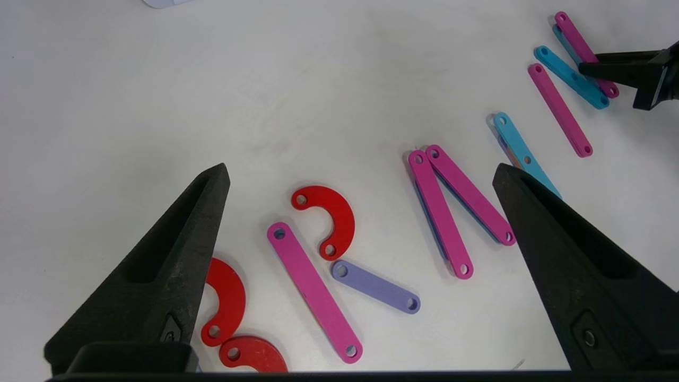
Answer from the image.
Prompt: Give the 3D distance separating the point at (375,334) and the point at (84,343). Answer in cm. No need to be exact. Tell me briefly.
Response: The distance is about 26 cm.

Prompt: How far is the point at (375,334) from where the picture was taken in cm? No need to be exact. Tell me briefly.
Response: Looks like 29 cm.

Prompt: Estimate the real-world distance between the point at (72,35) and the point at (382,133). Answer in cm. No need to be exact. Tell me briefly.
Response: Close to 29 cm.

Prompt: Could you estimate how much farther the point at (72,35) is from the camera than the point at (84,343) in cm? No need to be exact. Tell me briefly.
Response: Depth difference is 23 cm.

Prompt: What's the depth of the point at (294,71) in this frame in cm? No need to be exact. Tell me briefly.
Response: Roughly 33 cm from the viewpoint.

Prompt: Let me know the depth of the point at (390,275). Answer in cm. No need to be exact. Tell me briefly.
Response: About 31 cm from the camera.

